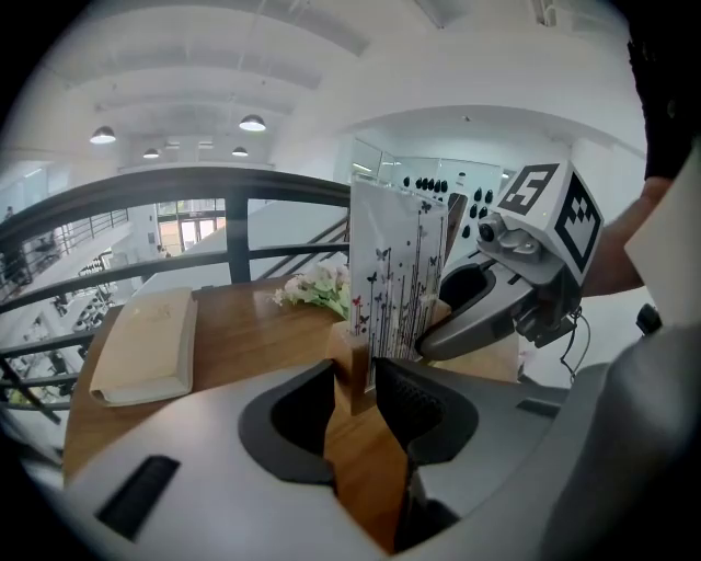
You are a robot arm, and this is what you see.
the camera and the card stand @ <349, 366> less than 40 mm apart?
Options: No | Yes
No

Which has the larger distance to the camera, pixel <467, 237> or pixel <492, 220>?
Options: pixel <492, 220> | pixel <467, 237>
pixel <467, 237>

How distant is the card stand @ <349, 366> from pixel <492, 220>?
Options: 156 mm | 98 mm
156 mm

If you measured from the camera, would pixel <233, 302> or pixel <216, 239> be closer?
Options: pixel <216, 239> | pixel <233, 302>
pixel <233, 302>

Tell me if pixel <388, 342> is beyond 200 mm from the camera.
Options: Yes | No
No

